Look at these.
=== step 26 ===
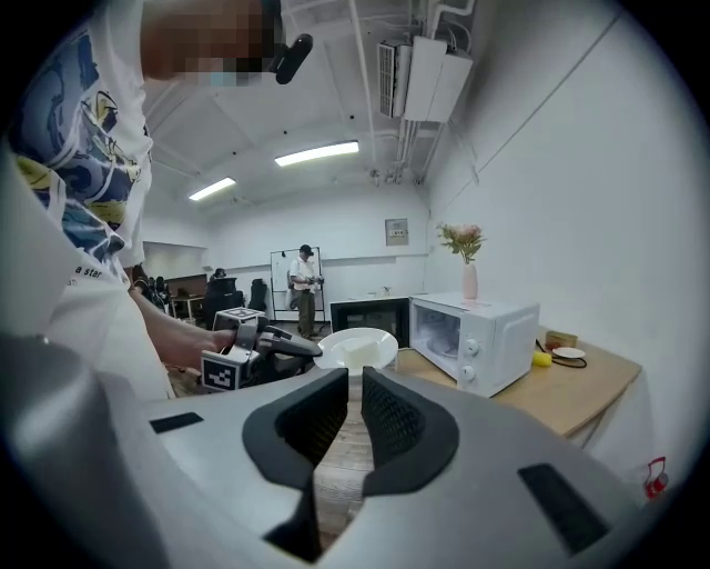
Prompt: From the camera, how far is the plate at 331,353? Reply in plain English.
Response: 28.2 cm or so.

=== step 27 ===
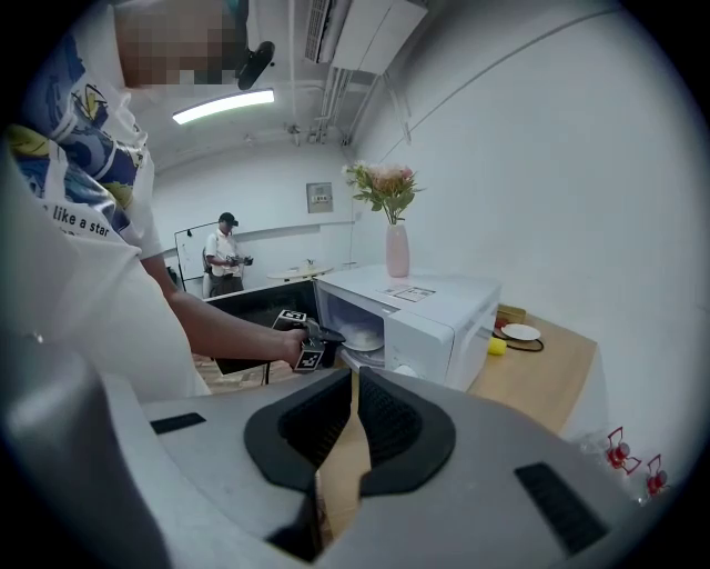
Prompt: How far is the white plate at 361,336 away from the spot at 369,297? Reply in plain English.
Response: approx 24.1 cm

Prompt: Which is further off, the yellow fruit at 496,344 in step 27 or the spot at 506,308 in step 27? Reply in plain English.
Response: My answer is the spot at 506,308 in step 27.

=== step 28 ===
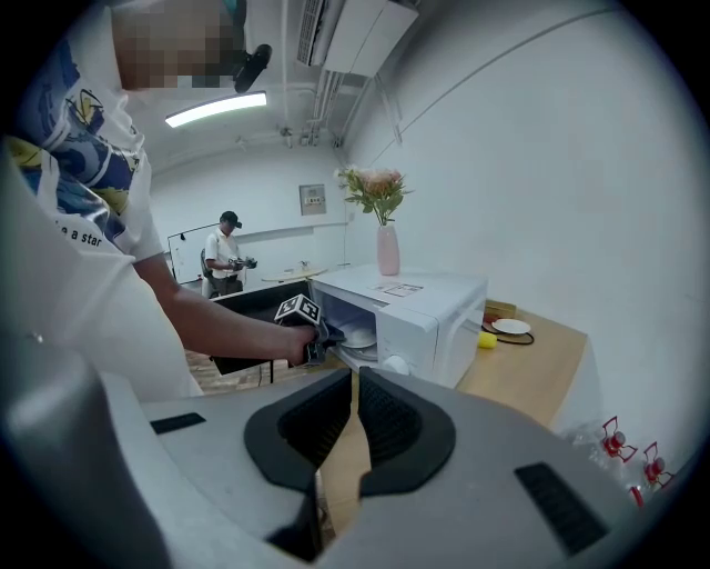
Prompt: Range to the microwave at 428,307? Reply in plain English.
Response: Maybe 21.9 cm.

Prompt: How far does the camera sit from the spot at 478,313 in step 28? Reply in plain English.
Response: It's 31.2 cm away.

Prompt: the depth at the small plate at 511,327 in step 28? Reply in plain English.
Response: Close to 47.6 cm.

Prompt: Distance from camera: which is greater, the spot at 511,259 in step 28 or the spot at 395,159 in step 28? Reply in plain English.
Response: The spot at 395,159 in step 28 is more distant.

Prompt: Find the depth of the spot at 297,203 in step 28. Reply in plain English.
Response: Estimated at 265.4 cm.

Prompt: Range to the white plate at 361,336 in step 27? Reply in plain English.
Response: Estimated at 48.6 cm.

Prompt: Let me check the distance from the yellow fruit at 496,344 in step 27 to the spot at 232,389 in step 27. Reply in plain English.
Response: approx 179.8 cm

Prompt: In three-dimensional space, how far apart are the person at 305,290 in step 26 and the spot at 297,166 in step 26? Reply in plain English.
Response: approx 227.8 cm

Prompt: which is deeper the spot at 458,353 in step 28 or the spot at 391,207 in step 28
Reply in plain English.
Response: The spot at 391,207 in step 28 is the farther one.

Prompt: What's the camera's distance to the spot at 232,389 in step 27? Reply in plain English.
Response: Its depth is about 111.0 cm.

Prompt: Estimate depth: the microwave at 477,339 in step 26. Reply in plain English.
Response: That's 33.8 cm.

